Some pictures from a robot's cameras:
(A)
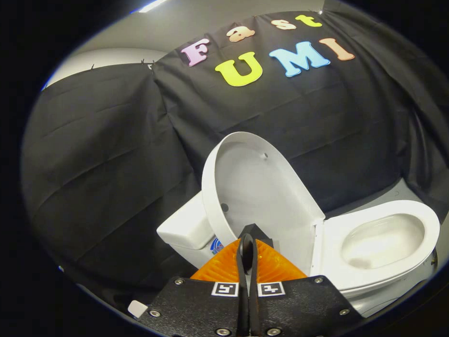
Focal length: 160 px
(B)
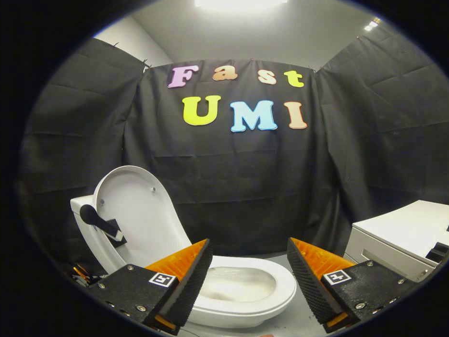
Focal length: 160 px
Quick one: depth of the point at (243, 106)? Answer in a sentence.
The depth is 49.4 in.

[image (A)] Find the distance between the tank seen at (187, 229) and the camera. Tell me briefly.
8.3 in.

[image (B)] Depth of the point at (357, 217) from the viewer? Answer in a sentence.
That's 26.8 in.

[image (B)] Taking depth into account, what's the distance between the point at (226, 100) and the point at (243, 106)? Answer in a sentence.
They're about 6.2 in apart.

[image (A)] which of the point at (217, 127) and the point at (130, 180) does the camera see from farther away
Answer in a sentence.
I think the point at (217, 127).

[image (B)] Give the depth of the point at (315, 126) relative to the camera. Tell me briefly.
Roughly 47.5 in from the viewpoint.

